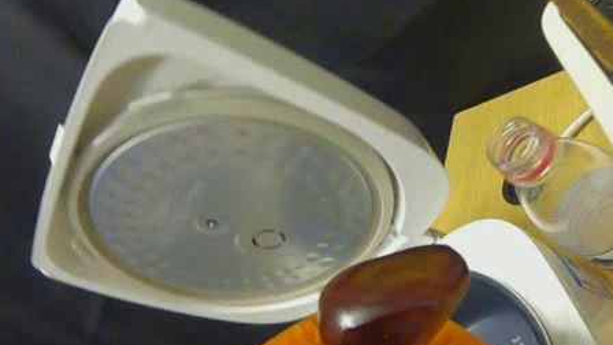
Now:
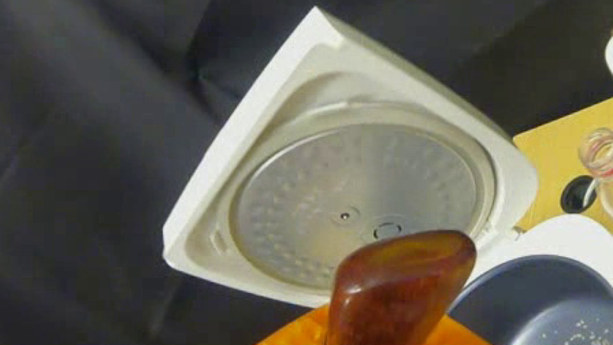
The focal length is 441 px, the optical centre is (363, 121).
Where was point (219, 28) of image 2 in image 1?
hidden
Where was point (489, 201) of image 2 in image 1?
[388, 204]
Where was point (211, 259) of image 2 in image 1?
[82, 266]
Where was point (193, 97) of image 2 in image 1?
hidden
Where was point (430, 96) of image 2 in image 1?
[279, 82]
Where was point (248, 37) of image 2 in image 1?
hidden
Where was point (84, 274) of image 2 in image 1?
[20, 273]
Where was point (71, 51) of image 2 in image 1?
out of view
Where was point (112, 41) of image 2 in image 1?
[32, 29]
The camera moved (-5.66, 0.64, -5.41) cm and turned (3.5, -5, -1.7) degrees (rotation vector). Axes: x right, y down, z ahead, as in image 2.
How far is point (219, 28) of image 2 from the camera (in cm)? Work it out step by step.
Same point in image 1: hidden, so can't triangulate
Depth ≈ 69.4 cm
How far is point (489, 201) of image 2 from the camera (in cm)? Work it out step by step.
Same point in image 1: (388, 204)
Lens distortion: too large to triangulate
Depth ≈ 31.0 cm
